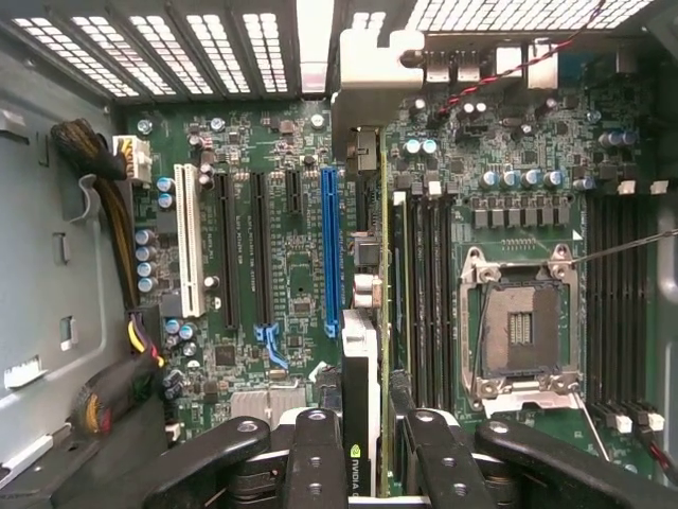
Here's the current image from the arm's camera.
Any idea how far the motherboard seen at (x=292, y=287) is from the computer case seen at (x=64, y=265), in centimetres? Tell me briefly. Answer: Roughly 11.7 centimetres.
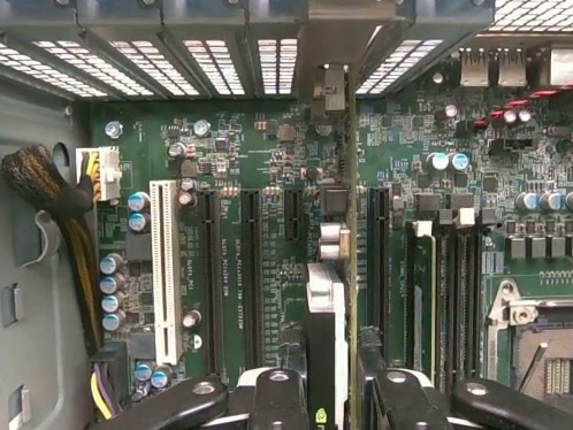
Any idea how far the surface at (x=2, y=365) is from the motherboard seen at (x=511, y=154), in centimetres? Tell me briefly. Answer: Roughly 23.4 centimetres.
